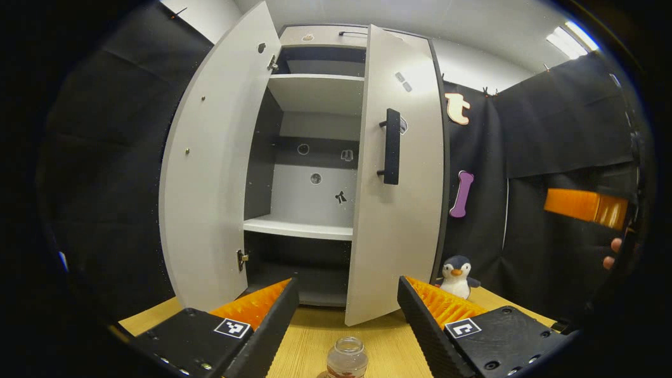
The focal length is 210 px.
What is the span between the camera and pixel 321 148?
0.688 m

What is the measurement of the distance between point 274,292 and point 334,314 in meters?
0.535

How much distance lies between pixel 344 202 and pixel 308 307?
0.418 meters

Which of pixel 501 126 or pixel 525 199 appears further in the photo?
pixel 501 126

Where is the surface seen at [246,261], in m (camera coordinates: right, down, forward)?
(-0.223, 0.199, 0.441)

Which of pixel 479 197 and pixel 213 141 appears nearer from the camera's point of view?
pixel 213 141

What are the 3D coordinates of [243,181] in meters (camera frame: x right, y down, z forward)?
(-0.205, -0.019, 0.424)

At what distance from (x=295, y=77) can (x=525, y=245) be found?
1361mm

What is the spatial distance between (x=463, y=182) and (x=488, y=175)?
0.625 feet

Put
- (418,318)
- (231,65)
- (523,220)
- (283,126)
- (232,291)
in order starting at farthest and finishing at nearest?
(523,220) → (283,126) → (232,291) → (231,65) → (418,318)

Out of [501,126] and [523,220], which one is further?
[501,126]

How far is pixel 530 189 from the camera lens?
0.727 metres

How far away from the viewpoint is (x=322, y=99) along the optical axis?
1.896 ft

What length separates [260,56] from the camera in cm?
35.1

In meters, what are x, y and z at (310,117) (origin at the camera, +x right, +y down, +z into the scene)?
(-0.093, -0.285, 0.684)

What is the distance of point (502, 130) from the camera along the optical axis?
907mm

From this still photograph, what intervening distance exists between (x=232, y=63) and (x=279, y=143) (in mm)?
437

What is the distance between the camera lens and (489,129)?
36.69 inches

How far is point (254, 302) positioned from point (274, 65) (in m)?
0.579

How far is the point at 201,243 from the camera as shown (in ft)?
0.855

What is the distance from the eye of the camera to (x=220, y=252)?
0.318 metres

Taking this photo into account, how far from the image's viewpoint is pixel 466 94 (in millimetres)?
957

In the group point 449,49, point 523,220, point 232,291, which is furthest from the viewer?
point 449,49
